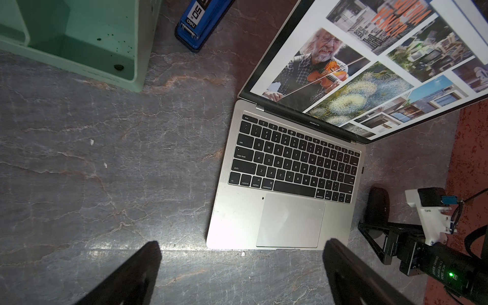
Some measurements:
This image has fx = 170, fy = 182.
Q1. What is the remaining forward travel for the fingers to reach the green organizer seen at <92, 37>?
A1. 16.5cm

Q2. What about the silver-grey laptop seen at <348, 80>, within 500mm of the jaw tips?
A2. yes

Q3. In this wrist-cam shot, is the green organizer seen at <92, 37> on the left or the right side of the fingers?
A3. left

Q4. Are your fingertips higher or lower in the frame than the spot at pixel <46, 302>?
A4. higher

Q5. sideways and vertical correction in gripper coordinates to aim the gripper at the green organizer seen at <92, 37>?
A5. left 17.0cm and up 10.8cm

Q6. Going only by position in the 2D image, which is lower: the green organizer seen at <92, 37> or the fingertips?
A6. the fingertips

